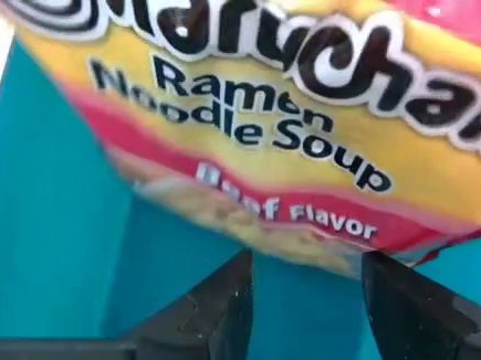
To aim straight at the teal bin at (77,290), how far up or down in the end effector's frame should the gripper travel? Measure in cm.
2.6 cm down.
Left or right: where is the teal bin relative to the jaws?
Left.
